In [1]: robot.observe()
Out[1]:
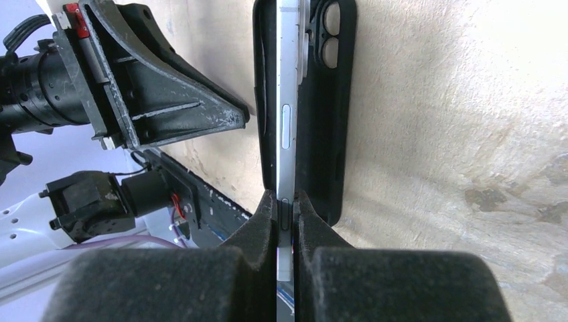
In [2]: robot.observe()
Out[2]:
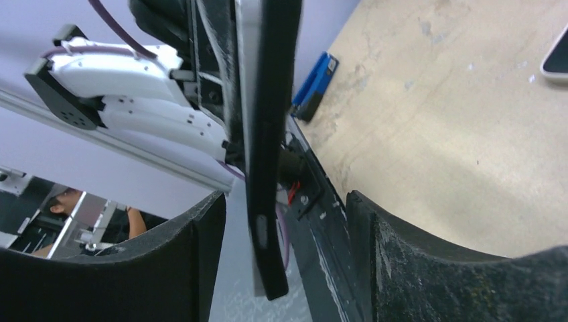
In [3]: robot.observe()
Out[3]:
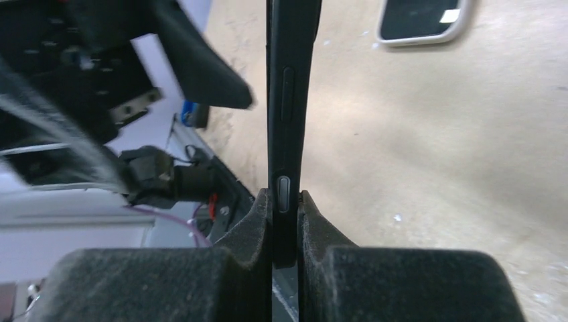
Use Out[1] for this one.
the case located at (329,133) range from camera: 0.18 m.
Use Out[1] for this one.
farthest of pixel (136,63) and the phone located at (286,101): Pixel (136,63).
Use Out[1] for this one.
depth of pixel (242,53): 0.23 m.
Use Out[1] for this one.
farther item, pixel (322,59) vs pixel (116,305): Pixel (322,59).
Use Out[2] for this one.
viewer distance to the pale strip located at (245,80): 0.09 m.
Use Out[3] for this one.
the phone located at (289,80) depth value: 0.08 m.
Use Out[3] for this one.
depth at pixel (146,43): 0.62 m.
